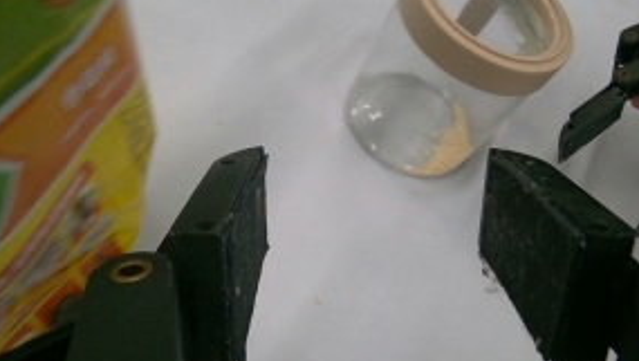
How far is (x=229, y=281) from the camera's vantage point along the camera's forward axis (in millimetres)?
78

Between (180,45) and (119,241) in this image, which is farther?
(180,45)

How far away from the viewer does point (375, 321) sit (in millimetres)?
224

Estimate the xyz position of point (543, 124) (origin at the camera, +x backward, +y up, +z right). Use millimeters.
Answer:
(-322, 38, 150)

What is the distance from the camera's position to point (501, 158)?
3.80 inches

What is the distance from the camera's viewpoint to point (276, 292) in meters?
0.218

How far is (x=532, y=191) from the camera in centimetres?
8.3

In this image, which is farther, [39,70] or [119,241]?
[119,241]

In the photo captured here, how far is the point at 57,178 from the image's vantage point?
122 millimetres

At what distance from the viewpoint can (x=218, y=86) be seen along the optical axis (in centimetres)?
26.3

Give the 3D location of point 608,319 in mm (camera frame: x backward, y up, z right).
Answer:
(-73, -21, 44)

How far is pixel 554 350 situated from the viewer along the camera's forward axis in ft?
0.250

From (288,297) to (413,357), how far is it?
64 millimetres

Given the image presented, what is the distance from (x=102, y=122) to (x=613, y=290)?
120 millimetres

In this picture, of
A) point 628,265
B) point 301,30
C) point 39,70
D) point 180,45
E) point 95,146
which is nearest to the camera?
point 628,265

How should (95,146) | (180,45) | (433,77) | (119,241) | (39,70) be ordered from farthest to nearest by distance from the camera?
(180,45) > (433,77) > (119,241) > (95,146) > (39,70)

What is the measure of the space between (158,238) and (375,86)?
12.8 cm

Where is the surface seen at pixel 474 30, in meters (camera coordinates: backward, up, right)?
(-0.255, 0.079, 0.082)

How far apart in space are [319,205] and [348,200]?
0.016 m

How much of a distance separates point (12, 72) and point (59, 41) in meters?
0.012

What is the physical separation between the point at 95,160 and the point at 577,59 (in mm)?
360

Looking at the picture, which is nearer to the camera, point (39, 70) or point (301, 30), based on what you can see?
point (39, 70)

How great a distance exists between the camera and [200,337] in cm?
7.9
